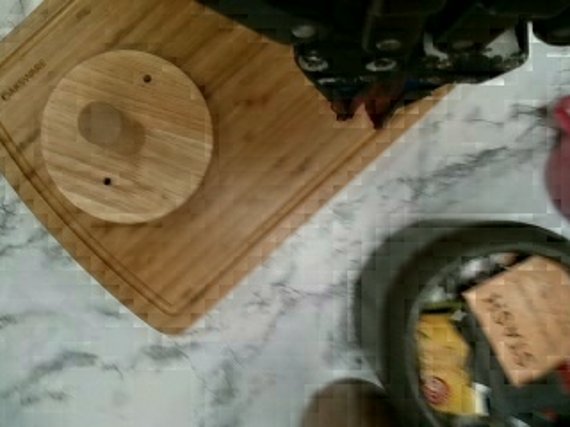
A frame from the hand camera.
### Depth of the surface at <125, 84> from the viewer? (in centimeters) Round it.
45 cm

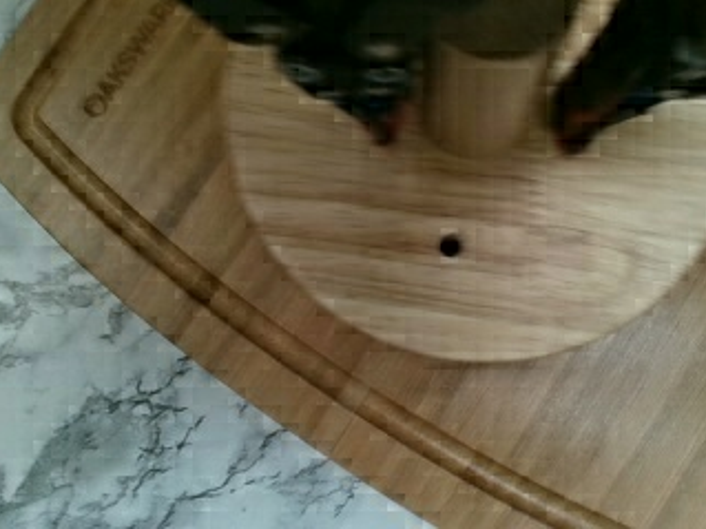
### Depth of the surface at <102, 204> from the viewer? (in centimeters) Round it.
22 cm

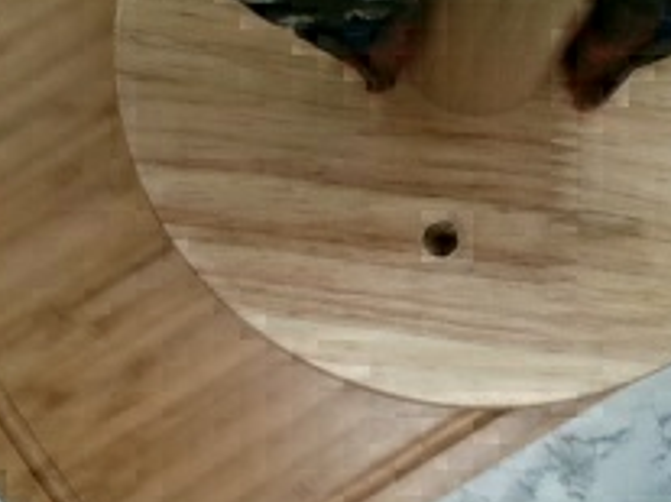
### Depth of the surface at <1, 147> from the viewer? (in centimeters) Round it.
39 cm

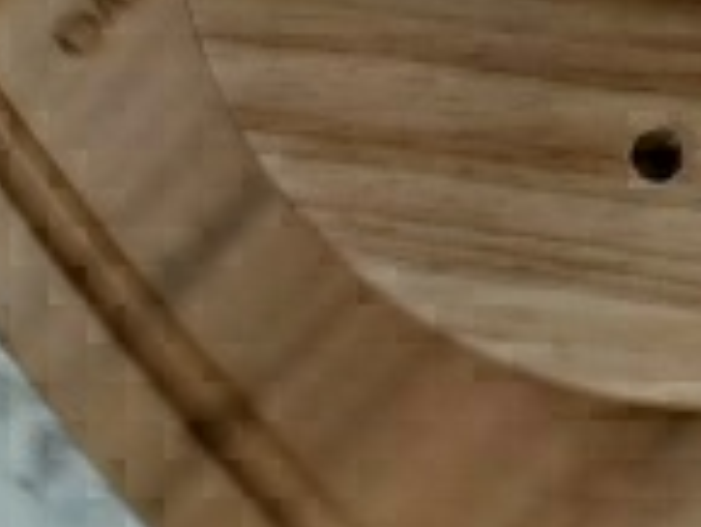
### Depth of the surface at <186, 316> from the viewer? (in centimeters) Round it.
24 cm

